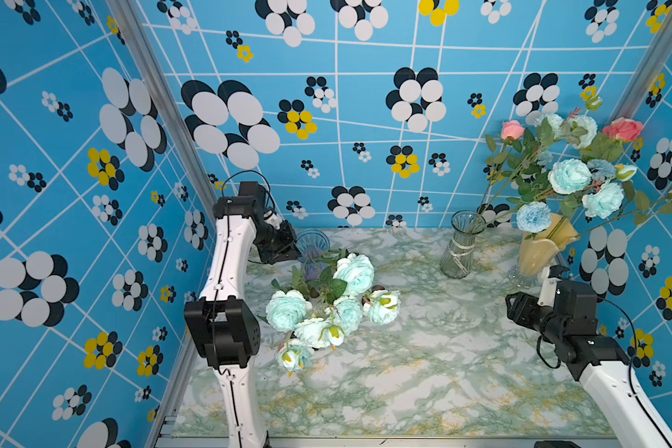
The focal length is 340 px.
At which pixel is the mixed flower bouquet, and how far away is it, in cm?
(553, 172), 70.3 cm
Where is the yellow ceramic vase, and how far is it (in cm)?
(537, 250), 94.1 cm
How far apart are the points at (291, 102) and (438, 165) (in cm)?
46.4
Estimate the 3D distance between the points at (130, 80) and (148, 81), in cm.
5.6
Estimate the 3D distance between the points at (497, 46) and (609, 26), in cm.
24.0
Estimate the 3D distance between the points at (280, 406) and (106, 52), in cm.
88.4
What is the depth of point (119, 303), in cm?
74.9
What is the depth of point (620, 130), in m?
0.871
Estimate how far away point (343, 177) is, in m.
1.099
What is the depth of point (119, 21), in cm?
73.5
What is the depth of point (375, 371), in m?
0.911
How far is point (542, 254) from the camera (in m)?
0.946
